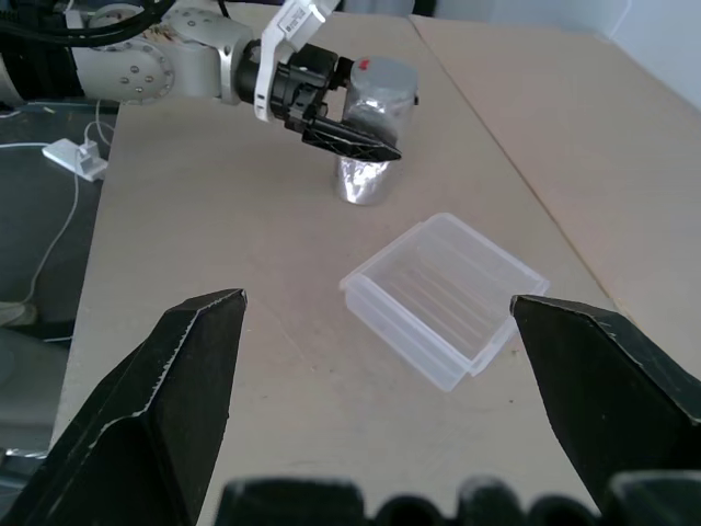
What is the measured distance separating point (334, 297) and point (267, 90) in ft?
0.505

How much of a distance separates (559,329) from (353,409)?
195 mm

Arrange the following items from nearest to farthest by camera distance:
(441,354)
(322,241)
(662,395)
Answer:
(662,395), (441,354), (322,241)

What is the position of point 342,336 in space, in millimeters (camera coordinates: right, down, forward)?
(-2, 49, 293)

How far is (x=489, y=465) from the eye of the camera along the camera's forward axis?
25.0cm

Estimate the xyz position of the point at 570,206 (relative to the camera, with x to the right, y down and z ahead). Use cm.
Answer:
(22.6, -5.8, 43.4)

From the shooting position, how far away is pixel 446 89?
555mm

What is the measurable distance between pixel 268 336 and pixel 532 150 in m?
0.378

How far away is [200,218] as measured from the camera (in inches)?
13.31

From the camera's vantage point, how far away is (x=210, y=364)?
0.257ft

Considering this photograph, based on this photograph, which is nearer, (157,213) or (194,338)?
(194,338)

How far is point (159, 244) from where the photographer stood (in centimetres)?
31.6

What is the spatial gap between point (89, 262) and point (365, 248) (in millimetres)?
199

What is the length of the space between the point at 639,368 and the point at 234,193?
1.099ft

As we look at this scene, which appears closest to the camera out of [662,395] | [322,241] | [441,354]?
[662,395]

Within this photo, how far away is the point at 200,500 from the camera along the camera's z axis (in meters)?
0.073

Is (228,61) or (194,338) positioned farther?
(228,61)

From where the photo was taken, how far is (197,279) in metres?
0.302

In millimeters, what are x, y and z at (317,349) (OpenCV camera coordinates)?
(-18, 55, 284)

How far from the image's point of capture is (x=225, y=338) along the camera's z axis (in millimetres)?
87

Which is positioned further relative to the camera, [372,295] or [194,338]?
[372,295]

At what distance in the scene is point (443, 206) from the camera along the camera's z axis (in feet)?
1.306

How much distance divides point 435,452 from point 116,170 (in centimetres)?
32.1
